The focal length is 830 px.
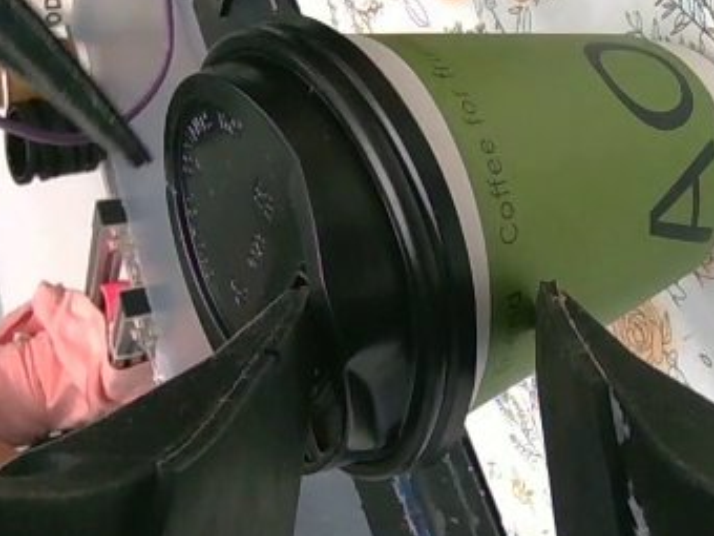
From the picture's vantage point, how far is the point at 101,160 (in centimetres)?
94.3

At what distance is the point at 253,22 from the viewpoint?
0.48m

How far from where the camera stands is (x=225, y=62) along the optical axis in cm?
15.4

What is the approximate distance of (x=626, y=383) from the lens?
0.320ft

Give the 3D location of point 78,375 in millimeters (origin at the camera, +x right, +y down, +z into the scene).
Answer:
(-340, 130, 1063)

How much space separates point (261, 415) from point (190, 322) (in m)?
0.65

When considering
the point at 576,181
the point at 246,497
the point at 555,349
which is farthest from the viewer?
the point at 576,181

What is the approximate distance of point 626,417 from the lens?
8.8cm

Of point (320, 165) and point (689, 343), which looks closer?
point (320, 165)

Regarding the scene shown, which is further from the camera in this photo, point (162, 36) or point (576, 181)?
point (162, 36)

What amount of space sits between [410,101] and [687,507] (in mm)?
91

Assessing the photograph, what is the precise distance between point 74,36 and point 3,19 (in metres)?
0.94

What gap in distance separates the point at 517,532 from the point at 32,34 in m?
0.25

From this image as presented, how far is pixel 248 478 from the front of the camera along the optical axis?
96 mm

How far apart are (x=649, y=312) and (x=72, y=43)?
3.050ft

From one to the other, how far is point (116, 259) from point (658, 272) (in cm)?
85.9

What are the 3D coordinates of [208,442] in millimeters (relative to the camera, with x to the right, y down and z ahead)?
(-14, 17, 85)

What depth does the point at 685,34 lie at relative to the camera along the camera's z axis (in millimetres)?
203

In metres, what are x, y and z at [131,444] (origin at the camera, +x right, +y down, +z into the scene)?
(-0.022, 0.017, 0.084)

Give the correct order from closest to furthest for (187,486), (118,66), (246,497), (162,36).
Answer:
(187,486) < (246,497) < (162,36) < (118,66)

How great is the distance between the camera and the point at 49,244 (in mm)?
1417

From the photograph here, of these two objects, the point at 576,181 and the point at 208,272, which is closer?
the point at 576,181

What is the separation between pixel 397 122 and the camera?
0.14m
